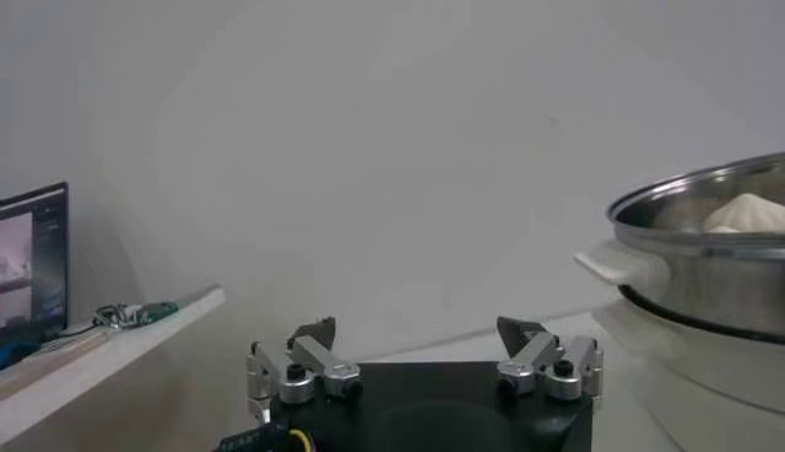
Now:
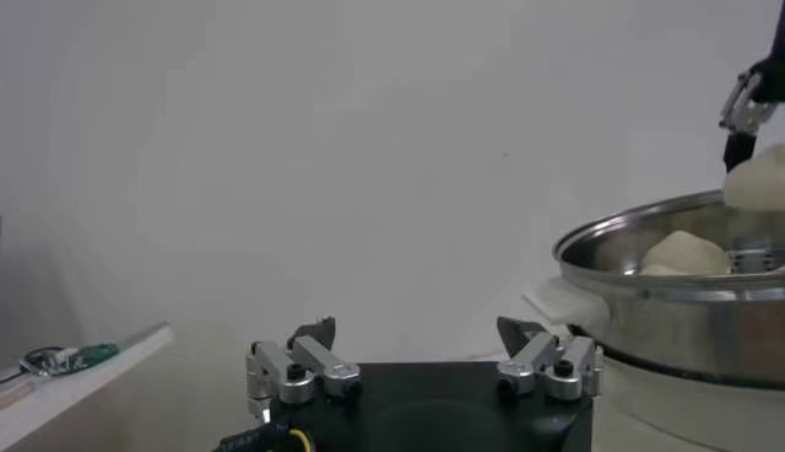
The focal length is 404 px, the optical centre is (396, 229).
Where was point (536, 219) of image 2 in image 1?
[584, 185]
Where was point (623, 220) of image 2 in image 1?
[686, 183]
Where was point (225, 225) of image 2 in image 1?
[270, 192]
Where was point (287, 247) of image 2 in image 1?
[331, 214]
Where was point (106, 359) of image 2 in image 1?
[167, 315]
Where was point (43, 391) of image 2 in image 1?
[115, 341]
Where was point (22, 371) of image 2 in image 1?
[95, 324]
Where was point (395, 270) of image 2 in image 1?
[437, 237]
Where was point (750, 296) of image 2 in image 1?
out of view
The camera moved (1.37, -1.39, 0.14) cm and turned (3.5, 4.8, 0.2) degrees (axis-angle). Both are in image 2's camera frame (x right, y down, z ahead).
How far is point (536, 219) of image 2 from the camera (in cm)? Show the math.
Match in image 1: (584, 185)
Lens distortion: small
Corrected for the turn = (584, 185) rotated by (-3.5, -4.8, -0.2) degrees = (543, 210)
Disparity in y = 210 - 219 = -9 px, too small to triangulate
Estimated depth ≈ 67.1 cm
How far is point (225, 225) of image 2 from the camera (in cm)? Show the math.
Match in image 1: (270, 192)
Lens distortion: small
Corrected for the turn = (270, 192) rotated by (-3.5, -4.8, -0.2) degrees = (232, 217)
Disparity in y = 217 - 225 = -8 px, too small to triangulate
Estimated depth ≈ 68.5 cm
